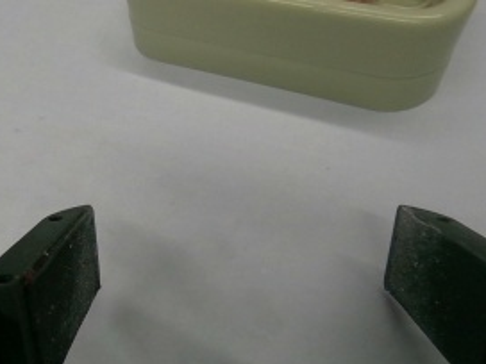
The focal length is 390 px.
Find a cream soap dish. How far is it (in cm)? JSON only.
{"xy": [301, 41], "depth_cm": 12.6}
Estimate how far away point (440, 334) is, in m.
0.07
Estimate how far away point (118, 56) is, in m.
0.16
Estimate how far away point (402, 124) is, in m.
0.13
